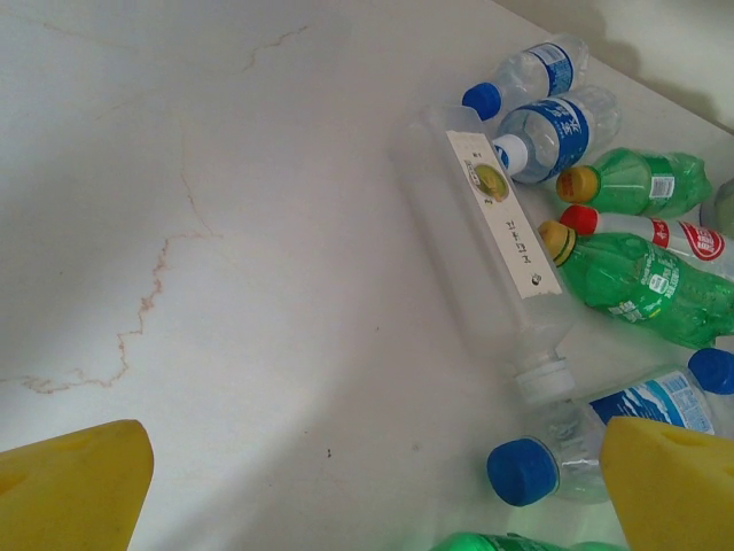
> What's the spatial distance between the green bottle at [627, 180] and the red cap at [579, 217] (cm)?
5 cm.
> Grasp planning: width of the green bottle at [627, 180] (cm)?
5 cm.
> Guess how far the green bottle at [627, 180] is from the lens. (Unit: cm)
37 cm.
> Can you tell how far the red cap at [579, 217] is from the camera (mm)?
361 mm.
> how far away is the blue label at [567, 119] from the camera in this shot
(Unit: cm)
35 cm.
